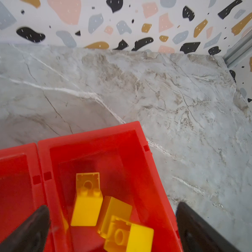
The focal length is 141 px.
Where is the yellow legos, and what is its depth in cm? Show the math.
Location: (87, 203)
Endpoints: (75, 198), (102, 201)
Apparent span = √((102 - 75)² + (201 - 198)²) = 27 px
Real span ≈ 3.2 cm
Depth = focal length × real span / apparent span = 141 × 3.2 / 27 = 16.7 cm
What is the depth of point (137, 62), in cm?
32.9
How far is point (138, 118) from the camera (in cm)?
27.7
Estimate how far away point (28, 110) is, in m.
0.228
